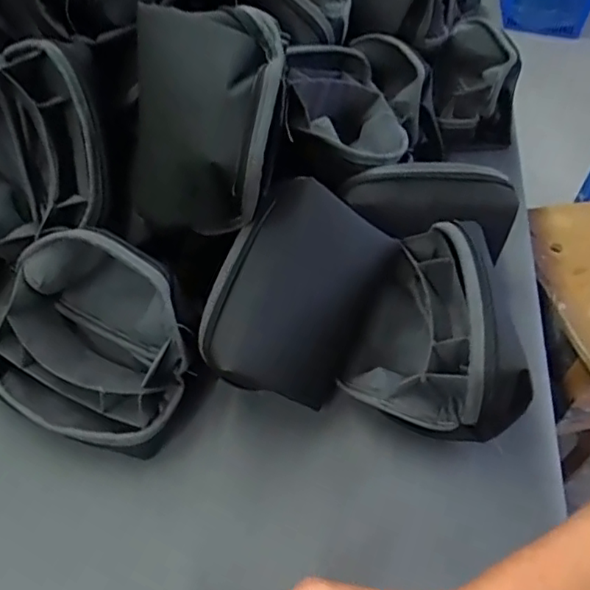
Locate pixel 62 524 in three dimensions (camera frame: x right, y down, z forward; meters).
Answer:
(-0.193, 0.192, 0.489)

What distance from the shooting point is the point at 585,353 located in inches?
33.82

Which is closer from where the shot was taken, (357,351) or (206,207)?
(206,207)

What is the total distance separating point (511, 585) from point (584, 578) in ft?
0.120

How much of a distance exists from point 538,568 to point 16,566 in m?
0.401

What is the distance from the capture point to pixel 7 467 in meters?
0.498

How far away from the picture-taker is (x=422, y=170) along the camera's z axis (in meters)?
0.521

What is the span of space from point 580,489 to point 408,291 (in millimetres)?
1033

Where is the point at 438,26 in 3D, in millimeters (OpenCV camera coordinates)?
(199, -371, 810)

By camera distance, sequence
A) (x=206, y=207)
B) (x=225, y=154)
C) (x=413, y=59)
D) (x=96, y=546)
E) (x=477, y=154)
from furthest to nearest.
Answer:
(x=477, y=154) > (x=413, y=59) > (x=96, y=546) > (x=206, y=207) > (x=225, y=154)

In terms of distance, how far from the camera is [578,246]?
3.271 ft

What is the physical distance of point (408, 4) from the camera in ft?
2.463

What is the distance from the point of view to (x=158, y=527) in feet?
1.647

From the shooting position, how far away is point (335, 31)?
662 mm

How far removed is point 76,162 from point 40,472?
0.268m

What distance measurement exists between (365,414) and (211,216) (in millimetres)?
214

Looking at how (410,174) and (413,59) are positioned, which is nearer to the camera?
(410,174)

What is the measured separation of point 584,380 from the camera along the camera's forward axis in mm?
883

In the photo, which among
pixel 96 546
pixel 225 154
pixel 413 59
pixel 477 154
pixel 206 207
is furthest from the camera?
pixel 477 154

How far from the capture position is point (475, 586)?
0.284 m

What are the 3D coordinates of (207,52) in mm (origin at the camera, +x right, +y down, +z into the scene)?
(-58, -161, 388)

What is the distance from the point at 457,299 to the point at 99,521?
1.176ft
